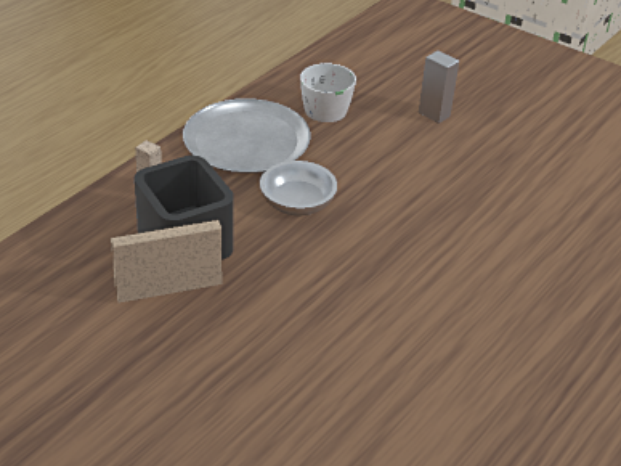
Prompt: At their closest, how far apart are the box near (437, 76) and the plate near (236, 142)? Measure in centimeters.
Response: Approximately 14 cm

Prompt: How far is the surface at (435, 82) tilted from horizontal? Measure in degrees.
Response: Approximately 90°

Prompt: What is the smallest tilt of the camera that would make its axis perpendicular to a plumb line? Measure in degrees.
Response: Approximately 40°

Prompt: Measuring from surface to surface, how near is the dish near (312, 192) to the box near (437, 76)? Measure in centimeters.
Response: Approximately 18 cm

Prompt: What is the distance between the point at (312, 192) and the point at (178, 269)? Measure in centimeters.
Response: Approximately 21 cm

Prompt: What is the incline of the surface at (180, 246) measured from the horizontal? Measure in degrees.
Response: Approximately 90°

